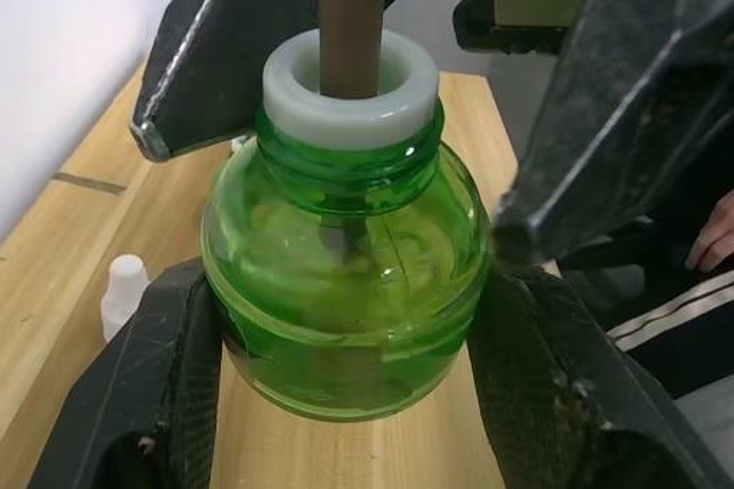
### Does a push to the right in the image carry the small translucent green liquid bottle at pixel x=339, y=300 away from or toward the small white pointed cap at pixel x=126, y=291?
away from

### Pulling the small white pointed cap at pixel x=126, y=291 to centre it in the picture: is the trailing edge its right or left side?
left

